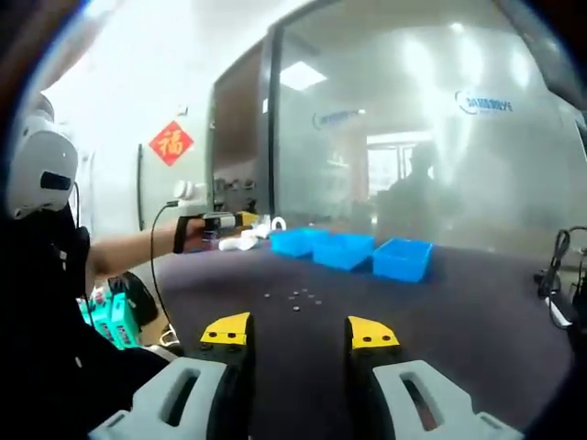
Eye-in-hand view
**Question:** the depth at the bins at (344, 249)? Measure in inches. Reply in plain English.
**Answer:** Seen from the camera, the bins at (344, 249) lies at a depth of 17.1 in.

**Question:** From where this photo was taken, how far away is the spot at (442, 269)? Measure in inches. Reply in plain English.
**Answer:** In this image, the depth of the spot at (442, 269) is roughly 14.9 in.

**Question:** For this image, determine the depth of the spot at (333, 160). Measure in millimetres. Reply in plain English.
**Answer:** The depth of the spot at (333, 160) is 807 mm.

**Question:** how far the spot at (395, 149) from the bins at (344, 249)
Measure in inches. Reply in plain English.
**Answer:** As the crow flies, the spot at (395, 149) to the bins at (344, 249) is 17.9 in.

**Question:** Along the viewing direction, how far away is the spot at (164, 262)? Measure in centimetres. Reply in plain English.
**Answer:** Relative to the camera, the spot at (164, 262) sits at a depth of 47.6 cm.

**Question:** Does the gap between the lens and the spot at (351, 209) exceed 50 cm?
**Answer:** yep

